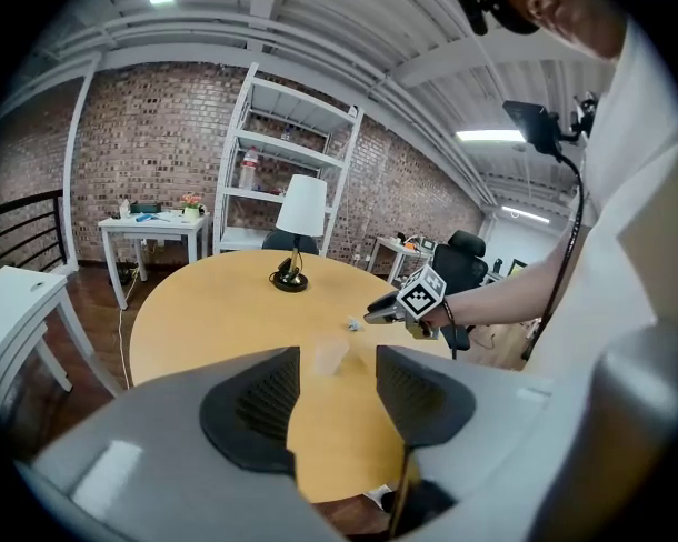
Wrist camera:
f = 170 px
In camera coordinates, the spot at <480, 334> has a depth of 2.08 m.
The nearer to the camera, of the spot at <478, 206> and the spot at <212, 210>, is the spot at <212, 210>.
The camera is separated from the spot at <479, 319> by 0.29 m.
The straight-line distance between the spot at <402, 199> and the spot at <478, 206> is 3.69 m.
